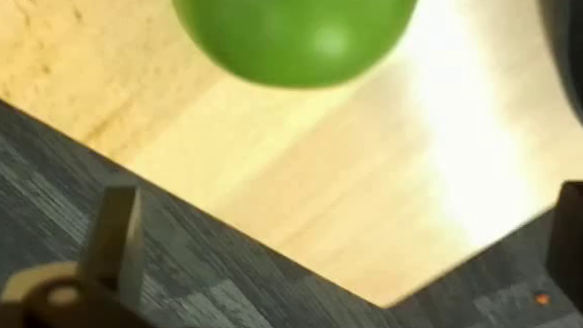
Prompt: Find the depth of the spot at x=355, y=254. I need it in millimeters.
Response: 340 millimetres

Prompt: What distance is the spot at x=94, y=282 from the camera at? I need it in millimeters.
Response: 113 millimetres

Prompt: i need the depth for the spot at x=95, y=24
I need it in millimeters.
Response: 231 millimetres

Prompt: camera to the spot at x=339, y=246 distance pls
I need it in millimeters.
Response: 333 millimetres

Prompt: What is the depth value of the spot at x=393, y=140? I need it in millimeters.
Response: 292 millimetres

